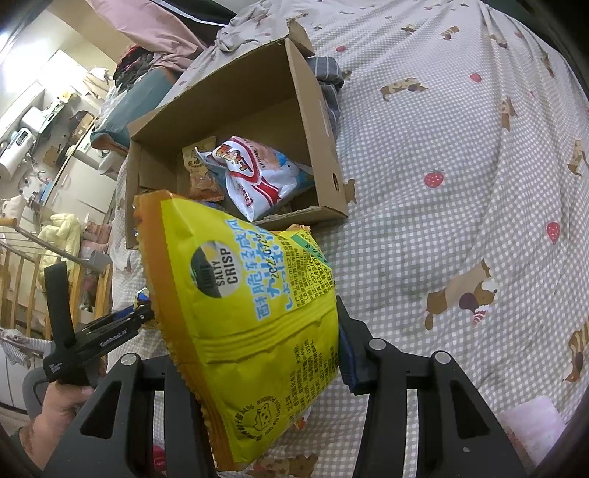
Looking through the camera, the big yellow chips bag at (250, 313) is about 0.06m away.
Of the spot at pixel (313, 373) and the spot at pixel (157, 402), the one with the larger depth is the spot at pixel (157, 402).
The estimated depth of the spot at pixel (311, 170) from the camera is 0.24m.
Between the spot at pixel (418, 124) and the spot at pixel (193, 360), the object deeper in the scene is the spot at pixel (418, 124).
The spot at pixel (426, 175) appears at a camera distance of 0.19m.
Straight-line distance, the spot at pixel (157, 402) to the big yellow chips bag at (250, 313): 0.33m.
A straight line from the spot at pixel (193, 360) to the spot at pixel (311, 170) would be 0.23m long.
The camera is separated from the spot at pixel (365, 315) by 0.18m.
